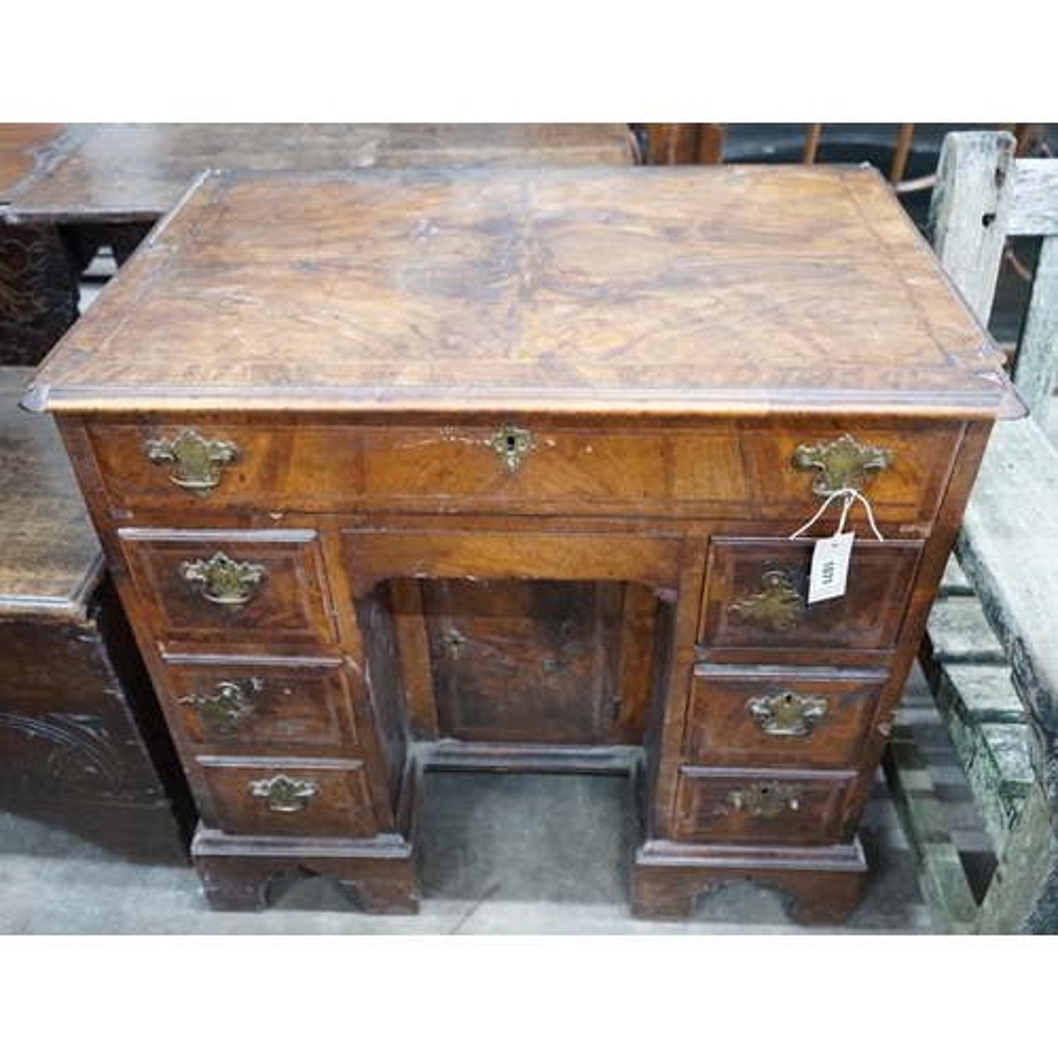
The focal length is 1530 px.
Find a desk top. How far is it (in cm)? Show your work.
Location: (534, 295)
Edges: (94, 303), (949, 295)
Size in pixels = √((949 − 94)² + (303 − 295)²) = 855 px
True size ≈ 70.0 cm
Depth = focal length × true size / size in pixels = 1530 × 70.0 / 855 = 125.3 cm
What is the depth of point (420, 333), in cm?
120.9
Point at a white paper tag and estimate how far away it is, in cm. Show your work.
Location: (830, 568)
Edges: (817, 602), (843, 534)
Size in pixels = √((843 − 817)² + (602 − 534)²) = 73 px
True size ≈ 5.8 cm
Depth = focal length × true size / size in pixels = 1530 × 5.8 / 73 = 121.6 cm
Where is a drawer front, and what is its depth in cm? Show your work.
Location: (532, 466)
Edges: (100, 466), (951, 466)
Size in pixels = 951 − 100 = 851 px
True size ≈ 66.1 cm
Depth = focal length × true size / size in pixels = 1530 × 66.1 / 851 = 118.8 cm
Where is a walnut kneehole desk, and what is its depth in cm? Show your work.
Location: (532, 506)
Edges: (83, 489), (963, 506)
Size in pixels = √((963 − 83)² + (506 − 489)²) = 880 px
True size ≈ 73.5 cm
Depth = focal length × true size / size in pixels = 1530 × 73.5 / 880 = 127.8 cm
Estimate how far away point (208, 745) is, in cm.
142.9
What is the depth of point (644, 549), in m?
1.245
